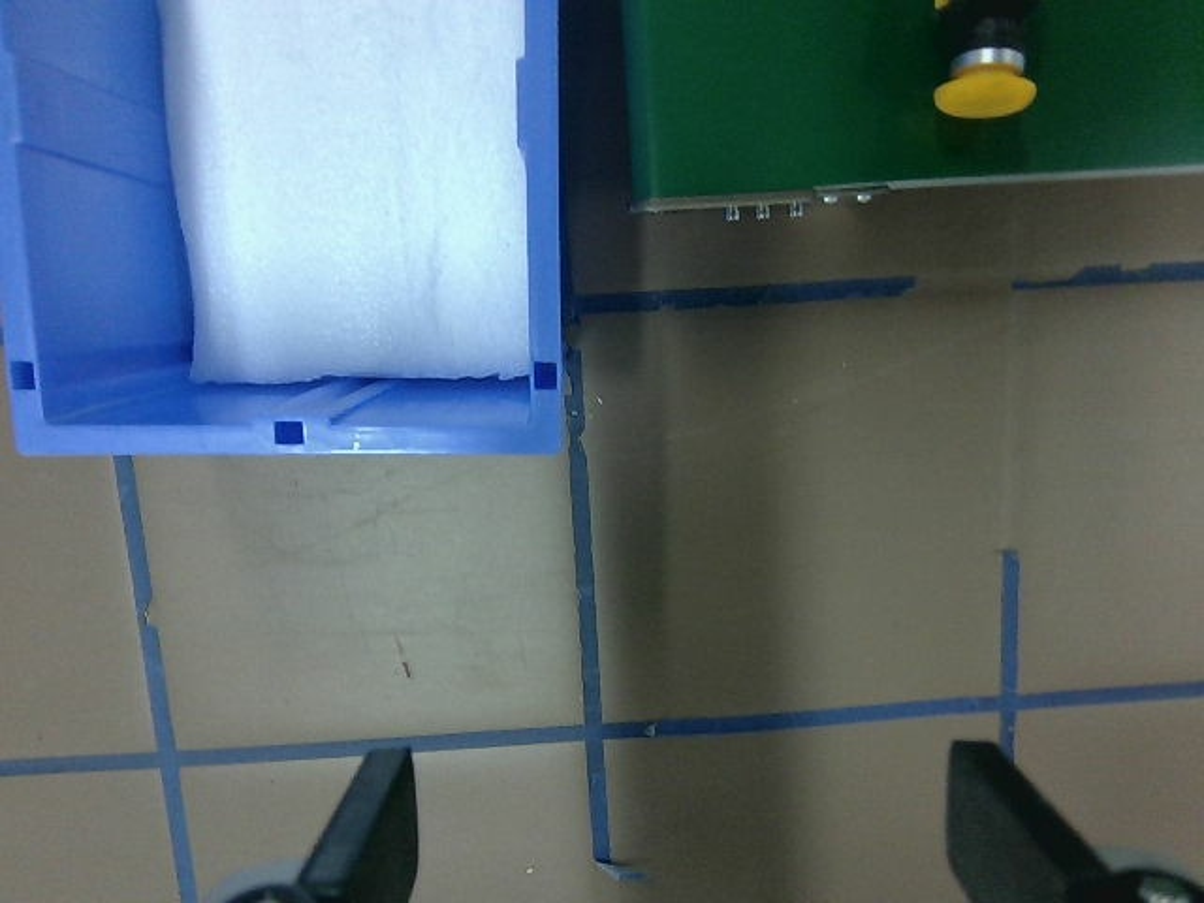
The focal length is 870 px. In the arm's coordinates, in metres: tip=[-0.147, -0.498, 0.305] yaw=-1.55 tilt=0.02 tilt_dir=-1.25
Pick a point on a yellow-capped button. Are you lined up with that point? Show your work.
Yellow-capped button: pixel (984, 93)
Going straight down, the gripper lands at: (623, 497)
Gap right in the image ~ 0.148 m
Gap up in the image ~ 0.181 m
Image right, in the arm's axes = (cos(yaw), sin(yaw)) = (cos(-1.55), sin(-1.55)) = (0.021, -1.000)
Image up, in the arm's axes = (-sin(yaw), cos(yaw)) = (1.000, 0.021)
Move = gap right * image right + gap up * image up = 0.148 * (0.021, -1.000) + 0.181 * (1.000, 0.021) = (0.184, -0.144) m
New position = tip + move = (-0.147, -0.498) + (0.184, -0.144) = (0.037, -0.642) m
Length of the move = sqrt(0.184**2 + (-0.144)**2) = 0.234 m
Lined up (within 0.02 m)? 0.234 >= 0.02, so no
